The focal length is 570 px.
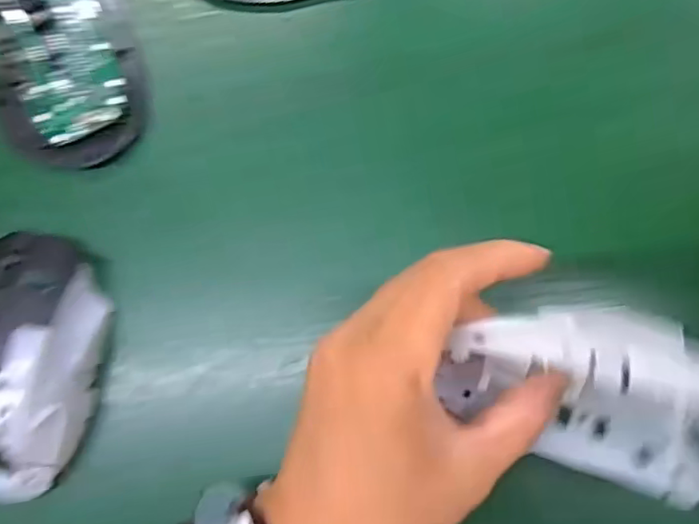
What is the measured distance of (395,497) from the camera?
16.2 centimetres

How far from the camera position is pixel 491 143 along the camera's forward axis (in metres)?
0.309

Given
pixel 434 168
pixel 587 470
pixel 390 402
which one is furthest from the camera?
pixel 434 168

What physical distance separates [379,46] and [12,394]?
226mm

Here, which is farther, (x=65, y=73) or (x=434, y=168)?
(x=434, y=168)

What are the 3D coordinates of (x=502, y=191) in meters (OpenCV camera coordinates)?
(0.080, -0.036, 0.312)

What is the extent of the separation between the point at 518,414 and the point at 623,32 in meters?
0.198

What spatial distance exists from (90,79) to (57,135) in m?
0.030

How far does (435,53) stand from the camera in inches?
11.56

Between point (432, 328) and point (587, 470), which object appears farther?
point (587, 470)

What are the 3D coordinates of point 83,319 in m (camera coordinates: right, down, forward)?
(-0.114, 0.025, 0.236)

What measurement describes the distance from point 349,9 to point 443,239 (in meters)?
0.120

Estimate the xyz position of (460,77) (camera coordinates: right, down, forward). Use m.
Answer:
(0.055, -0.090, 0.299)

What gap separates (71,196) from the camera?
0.844ft

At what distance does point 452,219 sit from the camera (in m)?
0.311

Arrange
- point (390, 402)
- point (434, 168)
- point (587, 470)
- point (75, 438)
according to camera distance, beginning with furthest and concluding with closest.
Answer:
point (434, 168)
point (75, 438)
point (587, 470)
point (390, 402)

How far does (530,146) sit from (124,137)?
0.660 feet

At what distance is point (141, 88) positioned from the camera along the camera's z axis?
0.874ft

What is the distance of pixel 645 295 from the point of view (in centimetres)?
29.5

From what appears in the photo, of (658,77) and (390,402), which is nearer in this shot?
(390,402)

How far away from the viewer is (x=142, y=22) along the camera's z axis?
0.889 ft

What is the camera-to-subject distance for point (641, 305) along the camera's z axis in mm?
295
